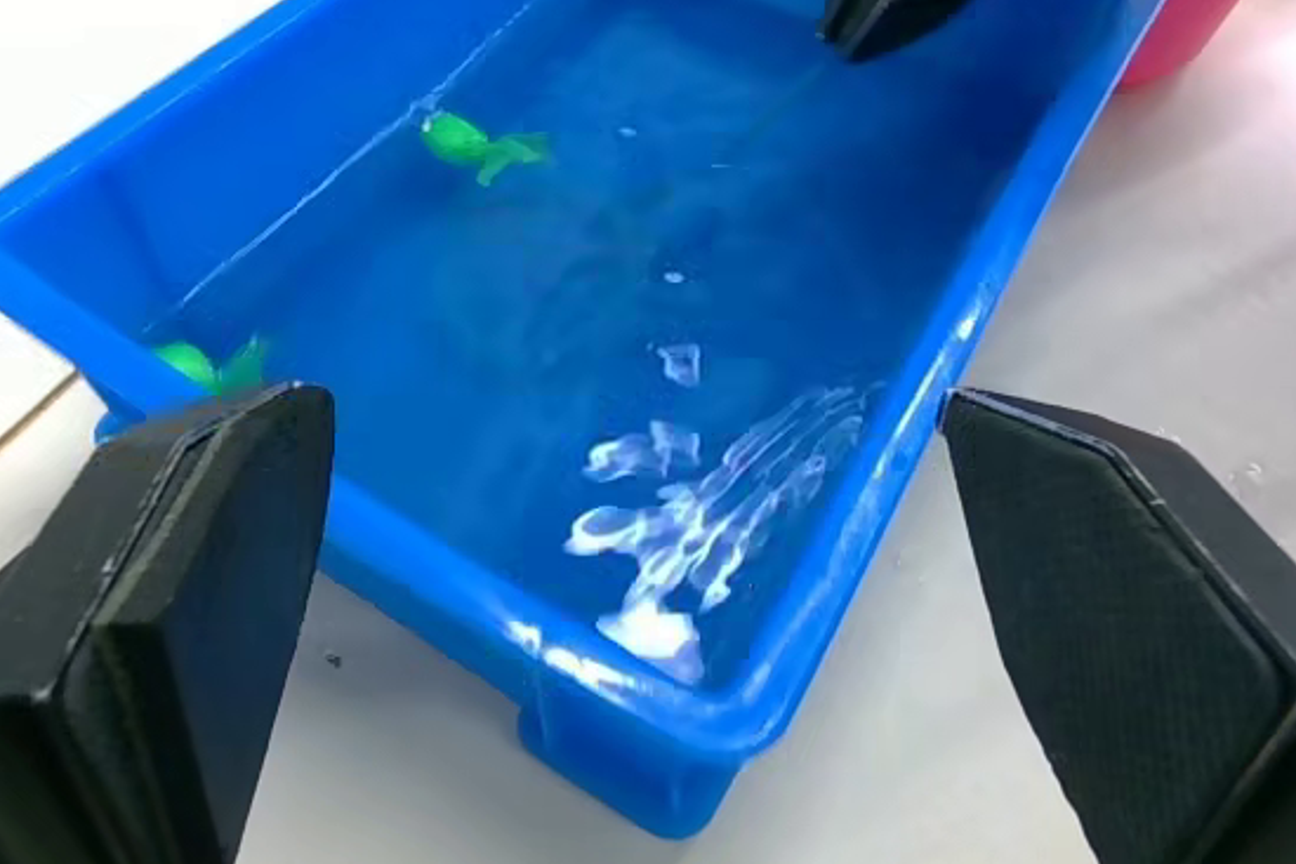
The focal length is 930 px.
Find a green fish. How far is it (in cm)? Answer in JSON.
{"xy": [453, 140], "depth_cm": 28.1}
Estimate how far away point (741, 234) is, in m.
0.271
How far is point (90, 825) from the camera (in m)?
0.060
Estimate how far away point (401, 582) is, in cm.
14.9
